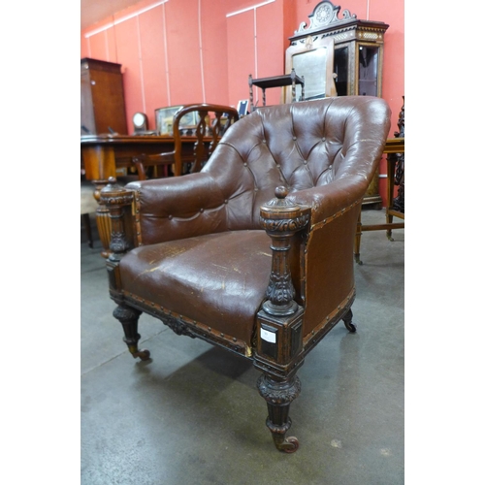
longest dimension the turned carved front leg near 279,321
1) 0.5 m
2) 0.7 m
2
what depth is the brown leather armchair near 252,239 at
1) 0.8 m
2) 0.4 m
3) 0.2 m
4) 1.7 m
4
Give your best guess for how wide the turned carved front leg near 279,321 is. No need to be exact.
0.1 m
